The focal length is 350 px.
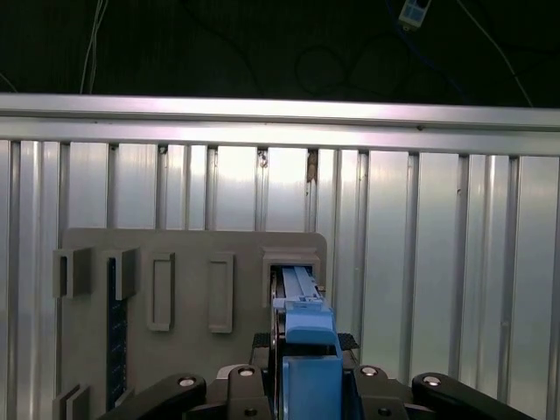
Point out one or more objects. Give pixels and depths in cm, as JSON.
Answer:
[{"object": "disk", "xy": [302, 302], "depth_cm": 14.9}]

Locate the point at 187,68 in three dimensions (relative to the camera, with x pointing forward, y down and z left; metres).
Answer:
(1.102, -0.468, 0.290)

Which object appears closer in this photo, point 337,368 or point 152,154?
point 337,368

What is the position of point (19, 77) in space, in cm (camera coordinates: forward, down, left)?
(112.2, -45.1, 84.7)

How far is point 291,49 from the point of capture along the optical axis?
1.094 m

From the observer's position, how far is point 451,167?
27.6 centimetres

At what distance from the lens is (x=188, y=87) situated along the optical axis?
3.618 ft

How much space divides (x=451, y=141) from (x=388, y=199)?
0.068 m

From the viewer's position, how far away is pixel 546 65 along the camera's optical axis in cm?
109.0

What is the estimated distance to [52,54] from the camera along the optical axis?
1.118 m

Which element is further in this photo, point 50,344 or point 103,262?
point 50,344

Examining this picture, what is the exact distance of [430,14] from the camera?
1.088m

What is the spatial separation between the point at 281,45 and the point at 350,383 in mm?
1143

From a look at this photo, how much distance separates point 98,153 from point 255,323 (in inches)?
7.28

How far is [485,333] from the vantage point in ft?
0.909

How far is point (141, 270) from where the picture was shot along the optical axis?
0.875ft

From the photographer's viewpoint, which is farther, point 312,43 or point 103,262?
point 312,43
